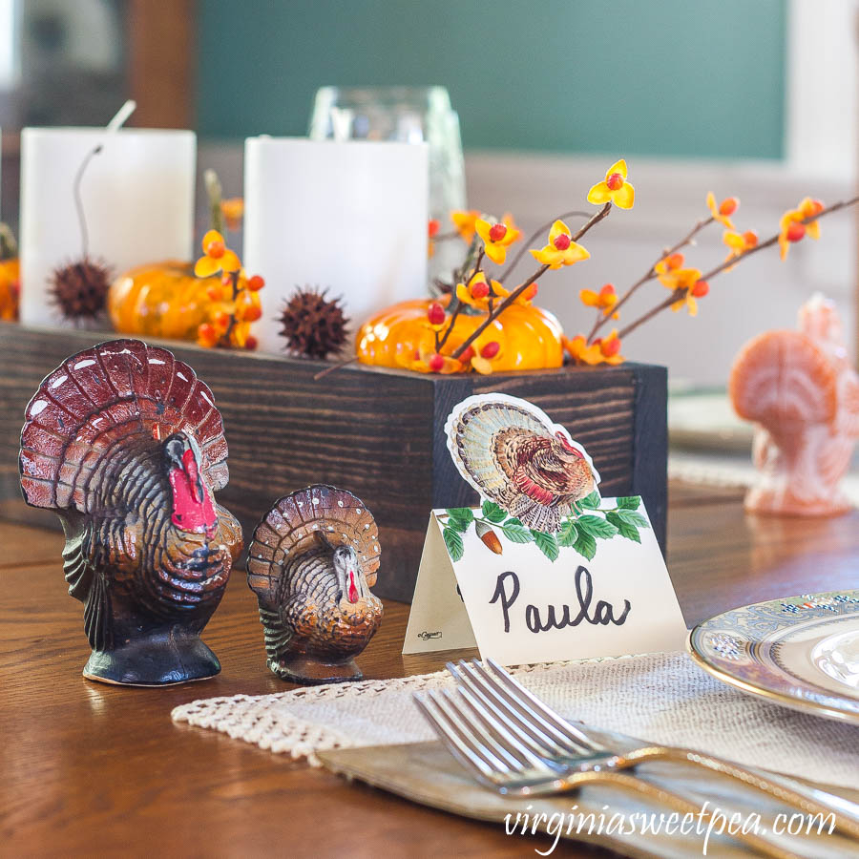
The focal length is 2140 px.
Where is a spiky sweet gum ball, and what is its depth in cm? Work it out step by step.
Pixel: (313, 324)
Edges: (295, 290), (329, 354)
Apparent span = √((329 − 295)² + (354 − 290)²) = 72 px
Physical span ≈ 3.0 cm
Depth = focal length × physical span / apparent span = 2140 × 3.0 / 72 = 89.2 cm
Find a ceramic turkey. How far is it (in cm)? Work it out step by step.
Pixel: (134, 506)
Edges: (105, 343), (165, 680)
Apparent span = √((165 − 105)² + (680 − 343)²) = 342 px
Physical span ≈ 11.2 cm
Depth = focal length × physical span / apparent span = 2140 × 11.2 / 342 = 70.1 cm
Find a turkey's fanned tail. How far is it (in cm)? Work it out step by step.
Pixel: (113, 418)
Edges: (19, 456), (206, 386)
Apparent span = √((206 − 19)² + (456 − 386)²) = 200 px
Physical span ≈ 6.6 cm
Depth = focal length × physical span / apparent span = 2140 × 6.6 / 200 = 70.6 cm
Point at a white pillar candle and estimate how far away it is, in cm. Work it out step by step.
Pixel: (334, 224)
Edges: (244, 243), (426, 203)
Apparent span = √((426 − 244)² + (243 − 203)²) = 186 px
Physical span ≈ 8.0 cm
Depth = focal length × physical span / apparent span = 2140 × 8.0 / 186 = 92.0 cm
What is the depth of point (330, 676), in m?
0.712
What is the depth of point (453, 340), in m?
0.840
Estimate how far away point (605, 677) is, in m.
0.719
